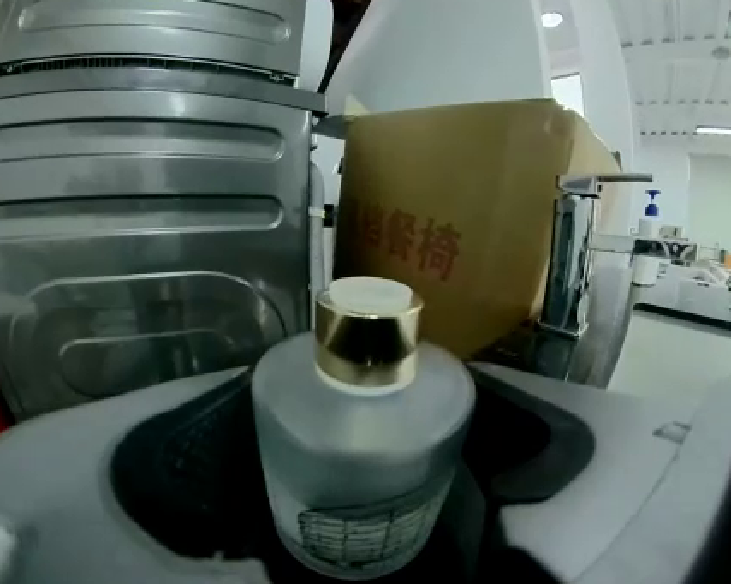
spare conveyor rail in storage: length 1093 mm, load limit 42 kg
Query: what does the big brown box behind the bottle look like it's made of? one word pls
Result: Cardboard
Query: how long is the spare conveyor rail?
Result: The spare conveyor rail is 1093 mm long.
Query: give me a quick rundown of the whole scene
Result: A frosted bottle with a gold-and-white cap sits up close between the dark-padded jaws of the gripper. Behind it are a ribbed grey metal panel on the left and a large brown box with red Chinese characters in the middle. On the right there's a chrome tap-like fixture and a white bottle with a blue pump top, in a bright room with white walls.
Query: From the camera, how far is the ribbed steel appliance located at x=144, y=151?
Result: around 21.3 centimetres
Query: Find the depth of the spot at pixel x=528, y=240.
Result: around 29.7 centimetres
Query: Need depth of the spot at pixel x=319, y=113 from the camera.
Result: around 32.2 centimetres
